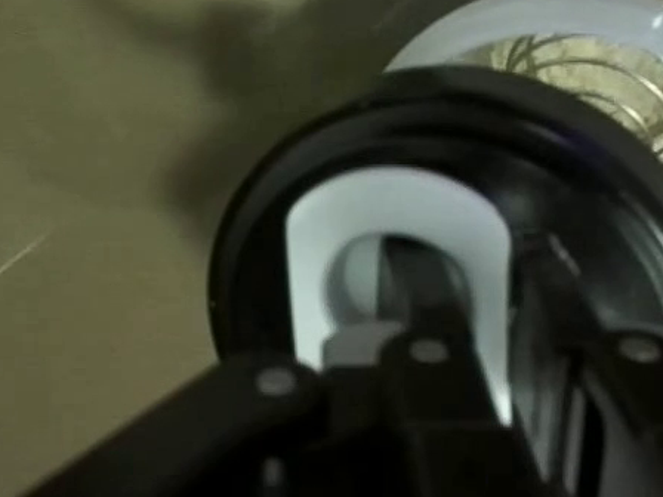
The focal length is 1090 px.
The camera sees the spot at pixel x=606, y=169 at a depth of 166 millimetres.
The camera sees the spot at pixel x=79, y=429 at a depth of 458 millimetres.
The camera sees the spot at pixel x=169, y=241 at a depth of 401 millimetres.
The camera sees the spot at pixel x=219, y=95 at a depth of 367 millimetres.
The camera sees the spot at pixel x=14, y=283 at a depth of 433 millimetres.
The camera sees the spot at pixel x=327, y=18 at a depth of 343 millimetres.
